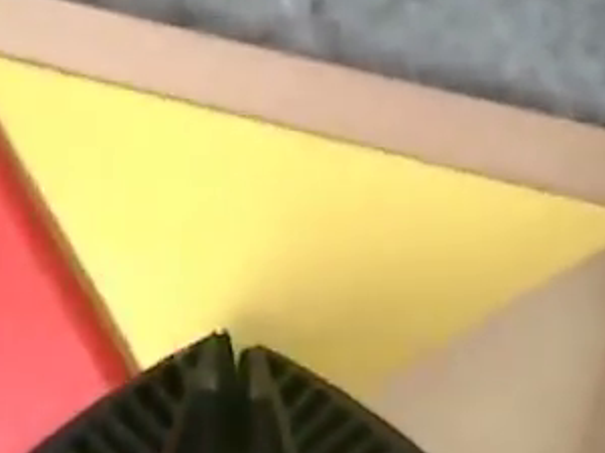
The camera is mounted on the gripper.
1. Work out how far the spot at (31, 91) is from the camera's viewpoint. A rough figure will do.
Around 13 centimetres.
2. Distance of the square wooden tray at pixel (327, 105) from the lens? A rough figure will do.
Around 12 centimetres.
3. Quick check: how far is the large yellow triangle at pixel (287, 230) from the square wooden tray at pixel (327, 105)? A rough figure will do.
Around 2 centimetres.
